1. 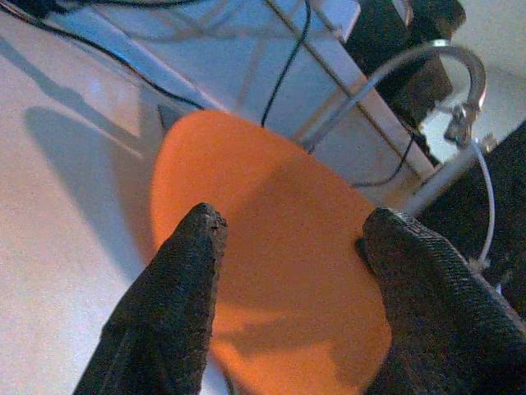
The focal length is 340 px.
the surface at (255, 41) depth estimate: 485 mm
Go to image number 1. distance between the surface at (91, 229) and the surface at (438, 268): 192 mm
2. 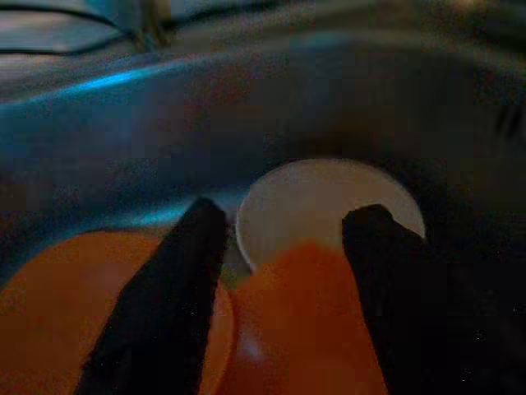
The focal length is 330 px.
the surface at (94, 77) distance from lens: 281 mm
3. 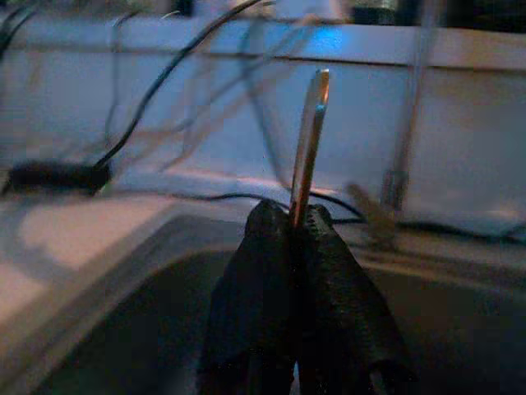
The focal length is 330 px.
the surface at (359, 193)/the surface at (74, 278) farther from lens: the surface at (359, 193)
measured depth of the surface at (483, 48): 317 mm
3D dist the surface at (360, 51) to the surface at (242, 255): 340 mm
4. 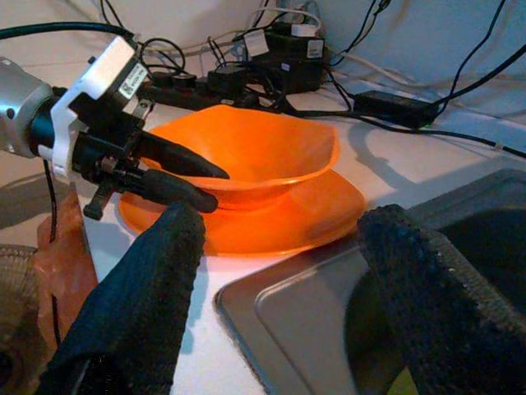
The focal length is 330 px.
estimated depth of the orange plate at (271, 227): 293 mm
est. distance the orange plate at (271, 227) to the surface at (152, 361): 231 mm
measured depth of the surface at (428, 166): 419 mm
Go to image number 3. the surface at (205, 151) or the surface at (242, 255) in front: the surface at (242, 255)
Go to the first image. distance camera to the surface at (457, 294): 63 mm
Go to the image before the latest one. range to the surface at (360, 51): 350 mm
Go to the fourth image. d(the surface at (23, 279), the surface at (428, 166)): 860 mm
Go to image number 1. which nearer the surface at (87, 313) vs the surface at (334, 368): the surface at (87, 313)
